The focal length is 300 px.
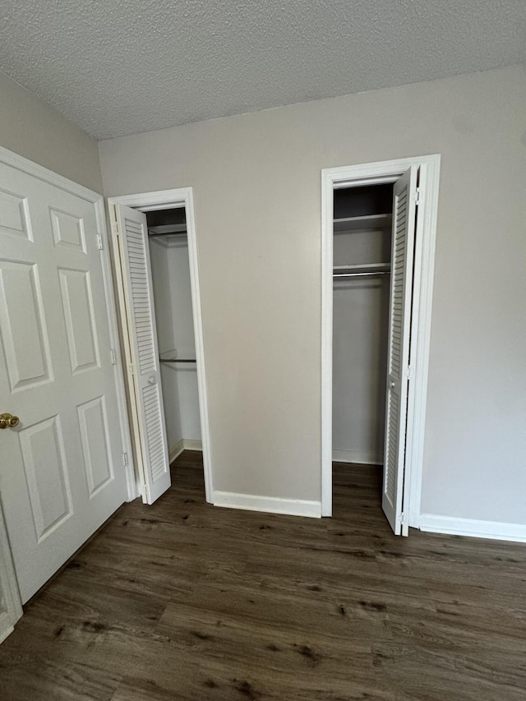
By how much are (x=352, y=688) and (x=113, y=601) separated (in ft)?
3.83

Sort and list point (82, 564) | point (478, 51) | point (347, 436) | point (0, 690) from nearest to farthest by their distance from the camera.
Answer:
point (0, 690)
point (478, 51)
point (82, 564)
point (347, 436)

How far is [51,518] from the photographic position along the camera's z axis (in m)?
1.65

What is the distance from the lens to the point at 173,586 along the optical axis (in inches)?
62.7

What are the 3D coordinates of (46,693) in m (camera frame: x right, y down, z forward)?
(-0.85, 1.34, 1.17)

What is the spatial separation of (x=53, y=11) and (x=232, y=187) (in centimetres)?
100

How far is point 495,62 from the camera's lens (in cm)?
147

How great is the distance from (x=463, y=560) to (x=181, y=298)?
9.50ft

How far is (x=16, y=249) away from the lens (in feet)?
4.84

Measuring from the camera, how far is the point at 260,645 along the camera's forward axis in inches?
51.1

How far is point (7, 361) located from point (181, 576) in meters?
1.45

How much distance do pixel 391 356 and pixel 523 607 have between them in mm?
1355

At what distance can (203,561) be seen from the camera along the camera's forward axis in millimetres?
1745

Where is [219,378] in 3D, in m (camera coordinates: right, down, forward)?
(-0.30, 0.20, 2.09)

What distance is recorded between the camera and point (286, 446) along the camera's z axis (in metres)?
2.06

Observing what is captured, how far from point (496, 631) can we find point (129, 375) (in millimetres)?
2453

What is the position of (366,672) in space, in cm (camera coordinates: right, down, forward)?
(41, 128, 119)

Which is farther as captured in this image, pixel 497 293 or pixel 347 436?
pixel 347 436

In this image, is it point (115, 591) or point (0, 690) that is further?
point (115, 591)

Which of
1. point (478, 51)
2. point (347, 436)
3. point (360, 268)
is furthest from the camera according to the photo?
point (347, 436)

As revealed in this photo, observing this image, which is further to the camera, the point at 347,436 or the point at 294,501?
the point at 347,436

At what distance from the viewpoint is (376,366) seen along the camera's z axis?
266 centimetres

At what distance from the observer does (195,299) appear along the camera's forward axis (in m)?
2.04
